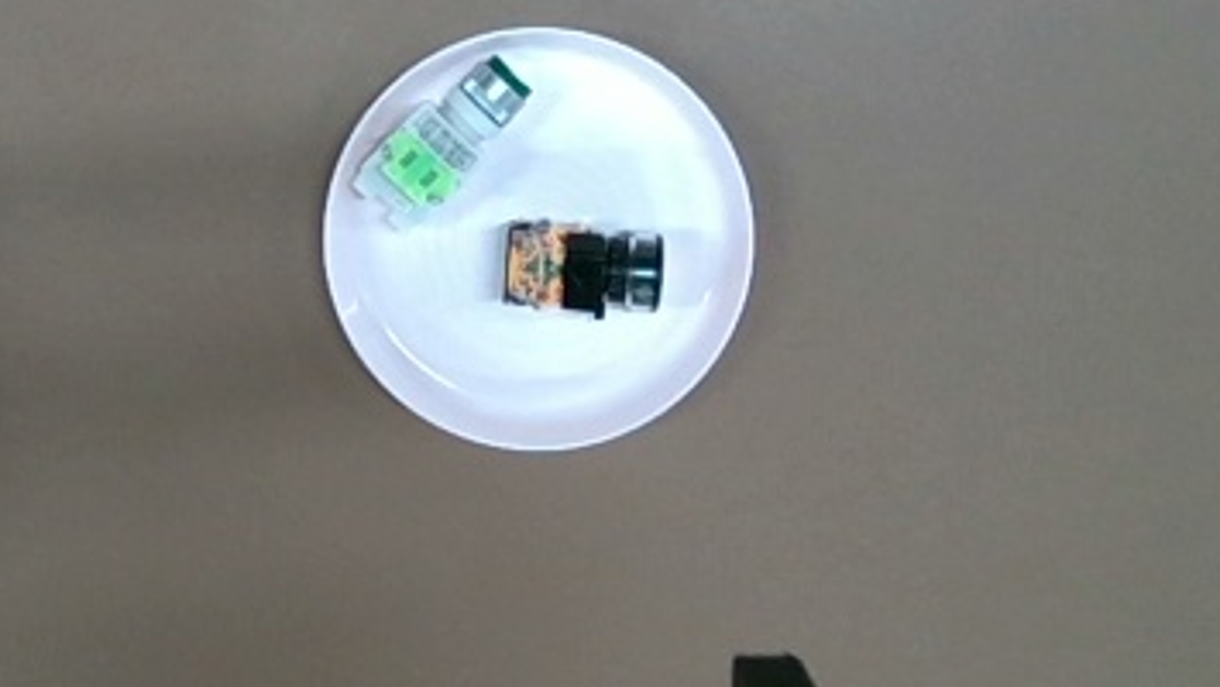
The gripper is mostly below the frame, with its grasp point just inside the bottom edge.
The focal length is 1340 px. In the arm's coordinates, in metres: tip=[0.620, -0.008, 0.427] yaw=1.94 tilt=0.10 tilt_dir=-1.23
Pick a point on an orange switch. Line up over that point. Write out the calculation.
Orange switch: pixel (582, 276)
Spot straight below the gripper: (486, 225)
Gap right in the image ≈ 0.042 m
Gap up in the image ≈ -0.019 m
Image right, in the arm's axes = (cos(yaw), sin(yaw)) = (cos(1.94), sin(1.94)) = (-0.361, 0.933)
Image up, in the arm's axes = (-sin(yaw), cos(yaw)) = (-0.933, -0.361)
Move = gap right × image right + gap up × image up = 0.042 × (-0.361, 0.933) + (-0.019) × (-0.933, -0.361) = (0.003, 0.046) m
Target = tip + move = (0.620, -0.008) + (0.003, 0.046) = (0.623, 0.038) m
Distance to move = √(0.003² + 0.046²) = 0.046 m
Lined up before the move (within 0.02 m)? 0.046 ≥ 0.02, so no
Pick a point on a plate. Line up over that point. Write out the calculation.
Plate: pixel (510, 383)
Spot straight below the gripper: (486, 225)
Gap right in the image ≈ 0.010 m
Gap up in the image ≈ -0.071 m
Image right, in the arm's axes = (cos(yaw), sin(yaw)) = (cos(1.94), sin(1.94)) = (-0.361, 0.933)
Image up, in the arm's axes = (-sin(yaw), cos(yaw)) = (-0.933, -0.361)
Move = gap right × image right + gap up × image up = 0.010 × (-0.361, 0.933) + (-0.071) × (-0.933, -0.361) = (0.063, 0.035) m
Target = tip + move = (0.620, -0.008) + (0.063, 0.035) = (0.683, 0.027) m
Distance to move = √(0.063² + 0.035²) = 0.072 m
Lined up before the move (within 0.02 m)? 0.072 ≥ 0.02, so no
